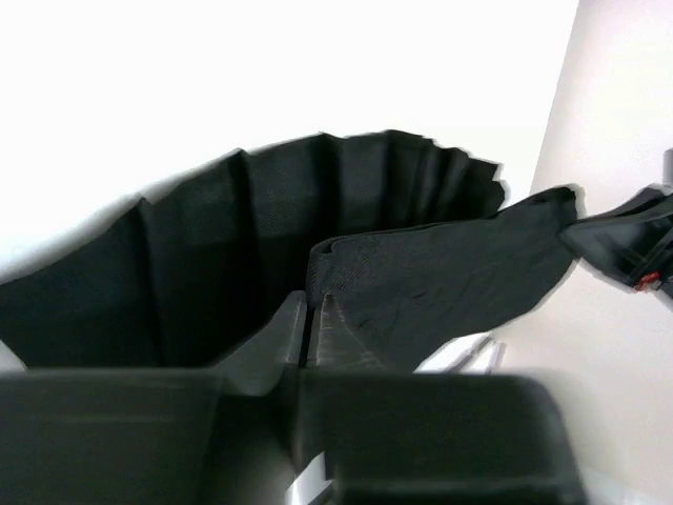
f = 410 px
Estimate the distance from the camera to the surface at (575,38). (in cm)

70.1

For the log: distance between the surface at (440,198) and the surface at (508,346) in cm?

61.7

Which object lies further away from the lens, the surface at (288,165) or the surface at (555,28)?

surface at (555,28)

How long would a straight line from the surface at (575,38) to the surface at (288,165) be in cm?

73.3

